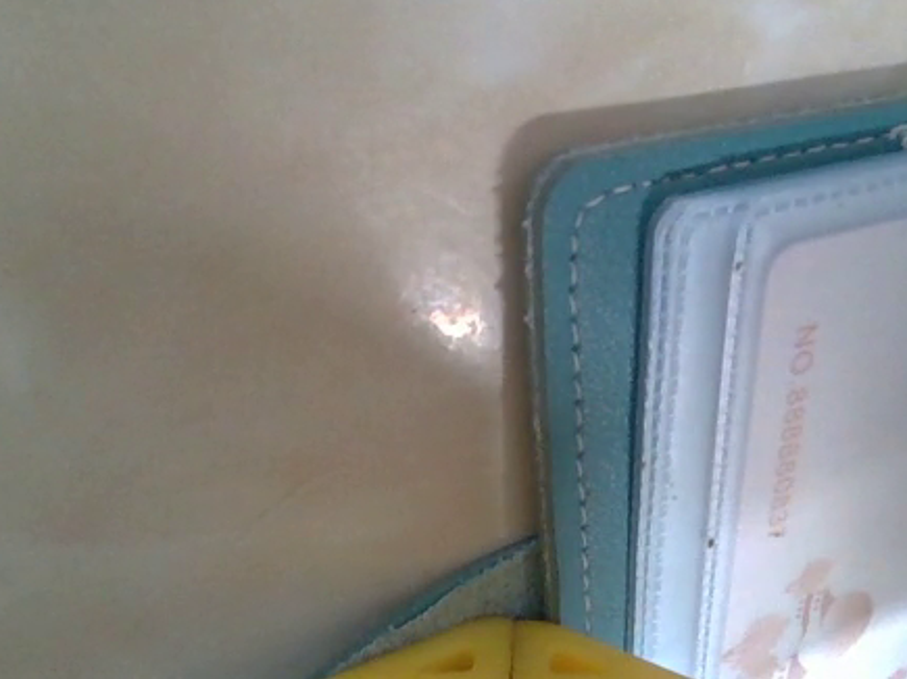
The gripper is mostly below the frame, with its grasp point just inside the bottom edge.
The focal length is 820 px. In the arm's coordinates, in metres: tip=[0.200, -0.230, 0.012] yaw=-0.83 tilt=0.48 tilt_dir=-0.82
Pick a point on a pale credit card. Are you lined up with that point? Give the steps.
Pale credit card: at (905, 373)
Where the gripper would land: (505, 649)
Error right in the picture ≈ 0.045 m
Error up in the picture ≈ 0.031 m
Picture right, in the arm's axes = (cos(yaw), sin(yaw)) = (cos(-0.83), sin(-0.83)) = (0.675, -0.738)
Picture up, in the arm's axes = (-sin(yaw), cos(yaw)) = (0.738, 0.675)
Move = error right · picture right + error up · picture up = 0.045 · (0.675, -0.738) + 0.031 · (0.738, 0.675) = (0.053, -0.012) m
New position = tip + move = (0.200, -0.230) + (0.053, -0.012) = (0.253, -0.242) m
Distance to move = √(0.053² + (-0.012)²) = 0.054 m
Lined up (within 0.02 m)? 0.054 ≥ 0.02, so no
